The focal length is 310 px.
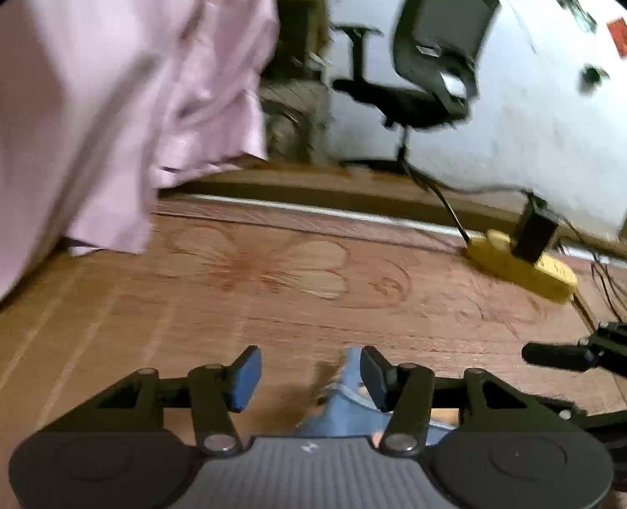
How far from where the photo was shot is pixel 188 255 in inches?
12.32

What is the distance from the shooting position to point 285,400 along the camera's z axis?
0.647 feet

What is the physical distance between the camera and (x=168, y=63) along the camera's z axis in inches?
12.45

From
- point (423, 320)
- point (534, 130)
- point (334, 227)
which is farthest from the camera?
point (534, 130)

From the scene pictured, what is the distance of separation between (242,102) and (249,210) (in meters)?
0.193

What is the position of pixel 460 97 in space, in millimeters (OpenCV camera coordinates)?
(518, -570, 914)

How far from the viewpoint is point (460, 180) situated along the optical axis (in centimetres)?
165.2

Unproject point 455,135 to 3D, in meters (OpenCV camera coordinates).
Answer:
(0.787, -0.676, 1.515)

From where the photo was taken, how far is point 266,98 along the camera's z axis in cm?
48.1

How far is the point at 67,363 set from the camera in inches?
7.17

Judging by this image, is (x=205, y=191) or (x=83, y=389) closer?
(x=83, y=389)

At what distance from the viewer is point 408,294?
0.300m

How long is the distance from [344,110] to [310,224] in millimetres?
1380

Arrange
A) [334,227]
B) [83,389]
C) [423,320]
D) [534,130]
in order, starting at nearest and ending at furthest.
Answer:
[83,389] < [423,320] < [334,227] < [534,130]

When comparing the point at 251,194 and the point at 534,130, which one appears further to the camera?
the point at 534,130

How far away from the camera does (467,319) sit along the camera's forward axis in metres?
0.276

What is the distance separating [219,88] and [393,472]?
0.531 m

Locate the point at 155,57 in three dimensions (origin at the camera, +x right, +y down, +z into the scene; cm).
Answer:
(-14.9, -19.4, 22.5)

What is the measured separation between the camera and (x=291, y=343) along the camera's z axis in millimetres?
238

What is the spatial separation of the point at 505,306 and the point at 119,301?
40.0 centimetres

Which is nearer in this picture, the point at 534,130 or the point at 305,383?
the point at 305,383

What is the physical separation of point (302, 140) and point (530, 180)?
1768 mm

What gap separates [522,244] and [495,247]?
3.7 centimetres
